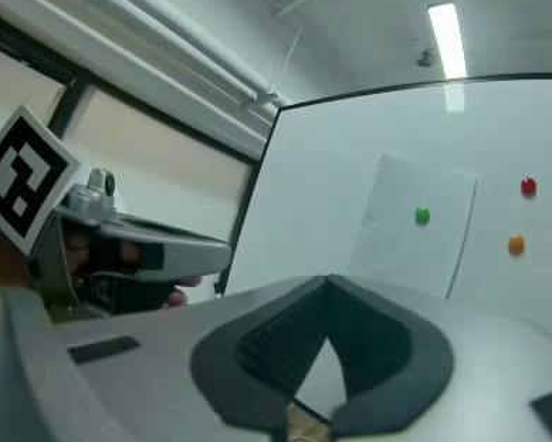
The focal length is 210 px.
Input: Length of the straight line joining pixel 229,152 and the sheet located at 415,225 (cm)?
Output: Just about 203.7 centimeters.
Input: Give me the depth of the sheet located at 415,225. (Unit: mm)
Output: The sheet located at 415,225 sits about 388 millimeters away.
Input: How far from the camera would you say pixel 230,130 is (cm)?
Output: Estimated at 179.2 centimeters.
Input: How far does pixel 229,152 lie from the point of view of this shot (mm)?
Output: 2139 millimeters, roughly.
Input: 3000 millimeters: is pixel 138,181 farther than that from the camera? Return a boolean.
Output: false
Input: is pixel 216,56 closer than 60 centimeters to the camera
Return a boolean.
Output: false
